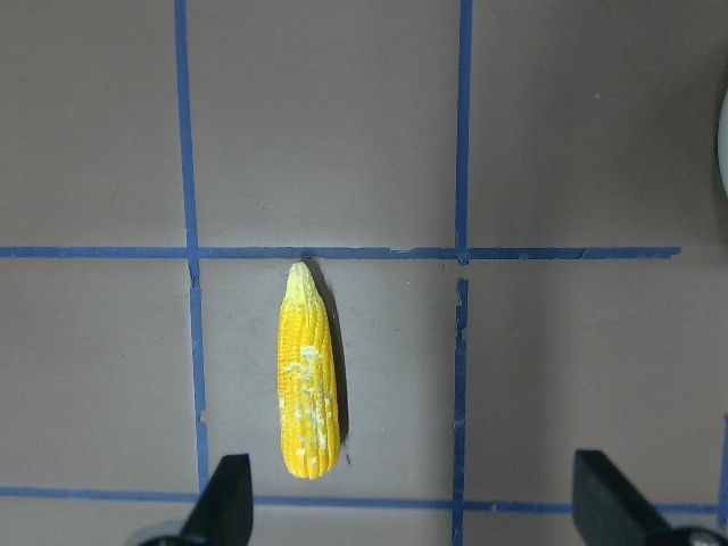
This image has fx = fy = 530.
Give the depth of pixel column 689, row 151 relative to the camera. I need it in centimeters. 39.8
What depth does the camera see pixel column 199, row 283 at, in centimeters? 43.6
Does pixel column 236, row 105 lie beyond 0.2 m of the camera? yep
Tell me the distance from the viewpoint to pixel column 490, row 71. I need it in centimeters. 39.3
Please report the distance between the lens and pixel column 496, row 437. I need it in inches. 17.8
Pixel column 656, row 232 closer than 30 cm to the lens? nope
